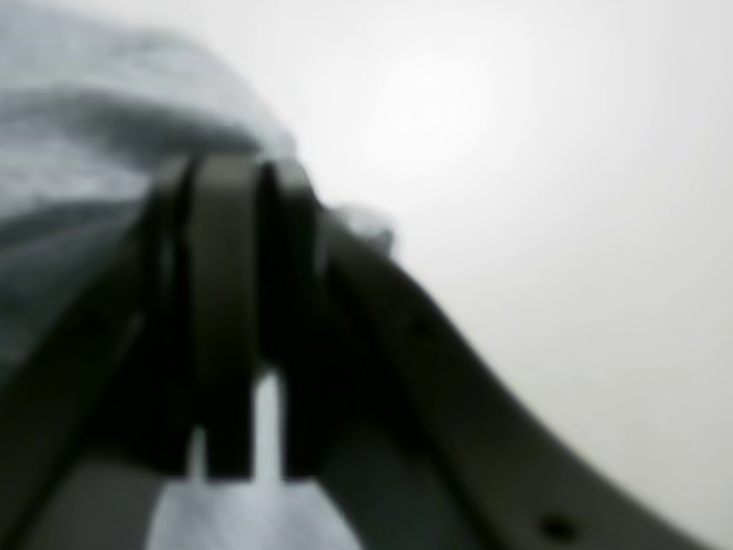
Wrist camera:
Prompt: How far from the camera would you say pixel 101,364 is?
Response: 0.076 meters.

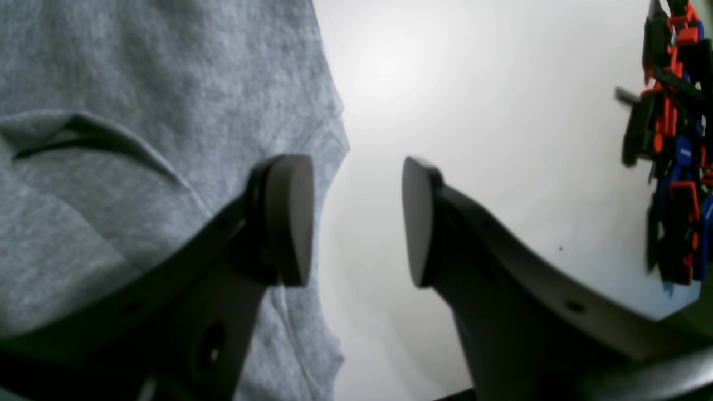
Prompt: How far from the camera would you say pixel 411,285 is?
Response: 0.249 meters.

